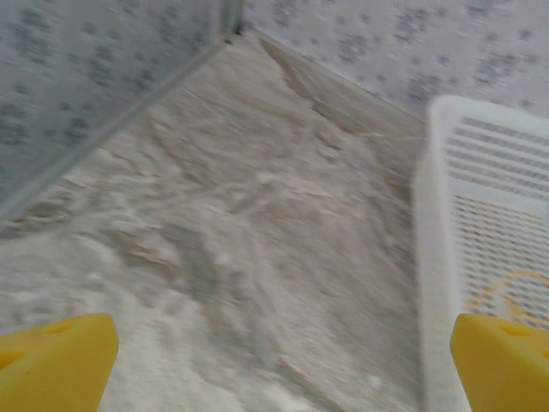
### The white basket seen at (425, 257) is less than 0.2 m from camera, true?
no

### Depth reading at the spot at pixel (107, 238)? Round it.
0.31 m

### the depth at the spot at pixel (223, 257)? Round it.
0.33 m

### Can you tell me whether the spot at pixel (518, 374) or the spot at pixel (245, 255) is closer to the camera?
the spot at pixel (518, 374)

### What is the depth value of the spot at pixel (172, 238)? Round it.
0.33 m

### I'd like the distance from the camera to the spot at pixel (47, 126). Round it.
0.35 m

### Report the depth value at the spot at pixel (515, 278). Round it.
0.37 m

### How much distance lies between the spot at pixel (518, 374) and the white basket seen at (425, 257), point to point? Round it.
0.28 m

